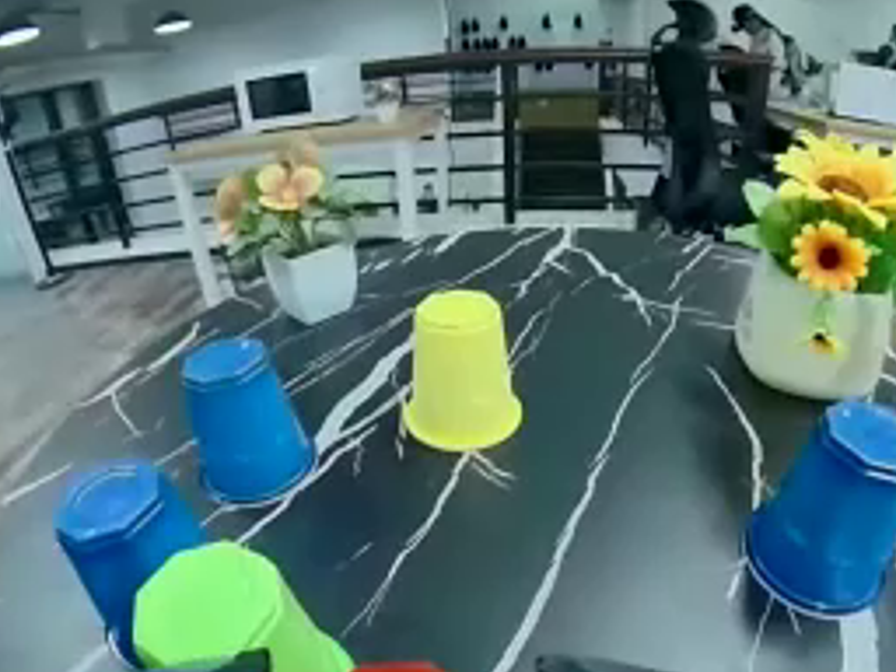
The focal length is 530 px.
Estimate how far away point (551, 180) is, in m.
3.09
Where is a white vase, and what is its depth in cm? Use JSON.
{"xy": [313, 285], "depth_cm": 46.1}
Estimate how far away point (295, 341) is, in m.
0.46
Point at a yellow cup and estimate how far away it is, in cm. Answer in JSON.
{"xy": [463, 404], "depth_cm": 30.6}
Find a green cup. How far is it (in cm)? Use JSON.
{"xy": [215, 603], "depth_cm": 15.0}
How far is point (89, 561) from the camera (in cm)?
18.4
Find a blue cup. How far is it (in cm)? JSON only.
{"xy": [253, 442], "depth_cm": 28.5}
